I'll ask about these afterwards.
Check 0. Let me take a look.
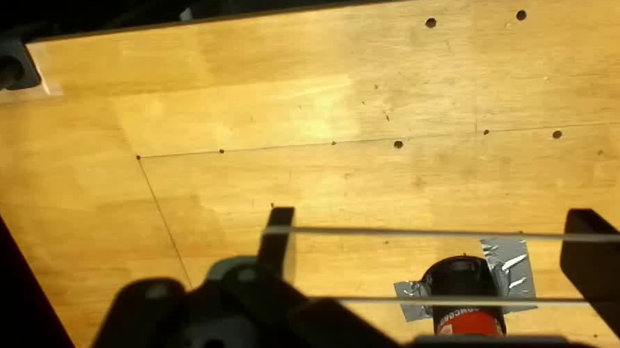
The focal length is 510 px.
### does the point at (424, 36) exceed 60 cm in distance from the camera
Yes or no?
No

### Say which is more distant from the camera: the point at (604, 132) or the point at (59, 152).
The point at (59, 152) is deeper.

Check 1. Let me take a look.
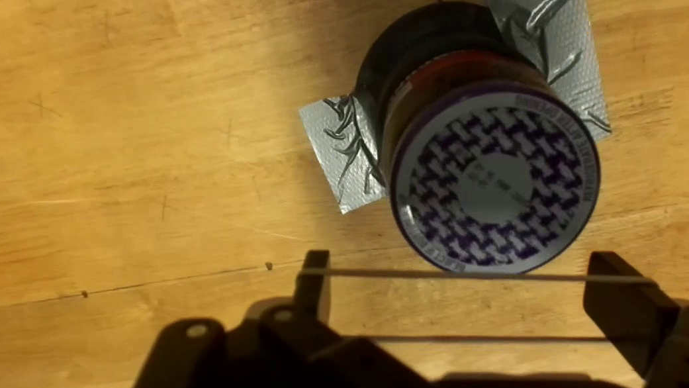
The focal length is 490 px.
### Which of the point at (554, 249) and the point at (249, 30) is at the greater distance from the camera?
Farther: the point at (249, 30)

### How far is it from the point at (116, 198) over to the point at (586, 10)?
Approximately 29.4 cm.

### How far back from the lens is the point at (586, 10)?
About 24.5 cm from the camera.

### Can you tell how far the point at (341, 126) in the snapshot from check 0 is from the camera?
Approximately 53.1 cm.

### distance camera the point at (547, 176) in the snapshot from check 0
About 52.3 cm from the camera.

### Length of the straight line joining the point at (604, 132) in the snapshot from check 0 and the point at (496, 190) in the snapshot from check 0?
Looks like 12.0 cm.

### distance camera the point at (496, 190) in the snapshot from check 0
Close to 54.4 cm.

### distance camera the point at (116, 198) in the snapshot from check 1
About 31.5 cm from the camera.

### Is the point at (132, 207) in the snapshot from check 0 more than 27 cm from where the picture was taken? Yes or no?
Yes

